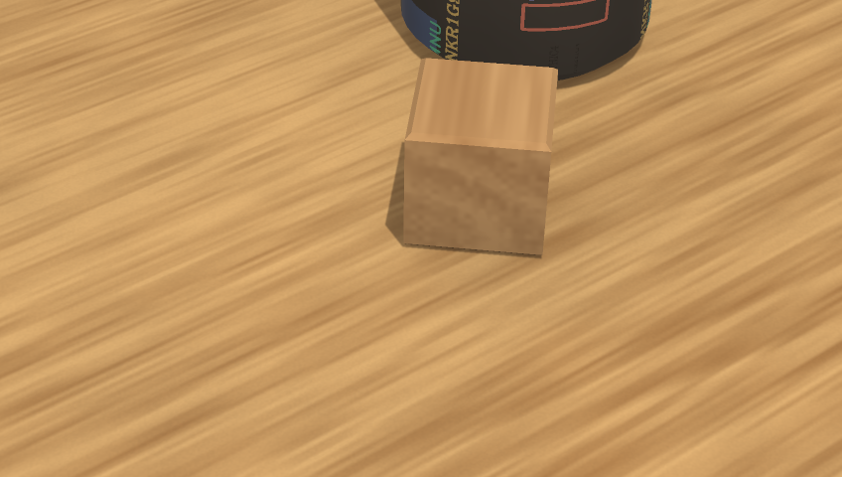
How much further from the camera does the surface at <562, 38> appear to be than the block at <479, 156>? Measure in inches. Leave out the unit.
2.3
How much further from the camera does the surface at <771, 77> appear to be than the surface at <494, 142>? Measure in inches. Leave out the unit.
3.2
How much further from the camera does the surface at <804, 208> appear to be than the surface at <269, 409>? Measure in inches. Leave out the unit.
2.2
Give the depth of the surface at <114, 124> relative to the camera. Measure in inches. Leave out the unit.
16.5
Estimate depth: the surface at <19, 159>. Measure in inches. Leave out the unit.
16.0
